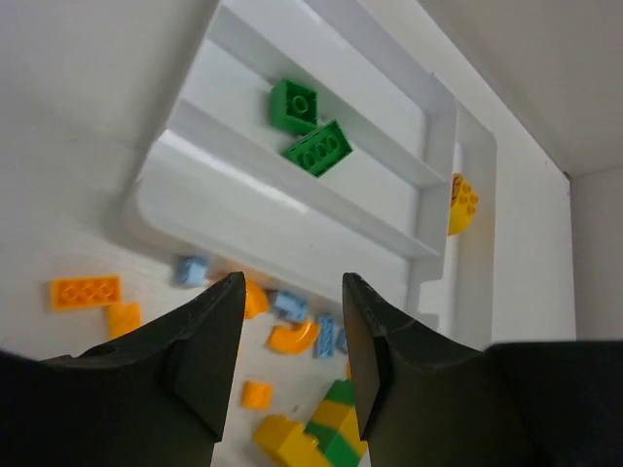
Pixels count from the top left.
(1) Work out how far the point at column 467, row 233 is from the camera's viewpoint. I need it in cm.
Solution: 43.5
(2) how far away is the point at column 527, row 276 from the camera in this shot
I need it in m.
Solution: 0.557
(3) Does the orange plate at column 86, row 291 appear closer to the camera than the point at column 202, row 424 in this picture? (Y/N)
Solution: N
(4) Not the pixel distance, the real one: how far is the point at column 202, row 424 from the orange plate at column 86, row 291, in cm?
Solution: 14.0
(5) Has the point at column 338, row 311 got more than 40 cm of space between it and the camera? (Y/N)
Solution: N
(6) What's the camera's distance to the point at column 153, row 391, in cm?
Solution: 6.2
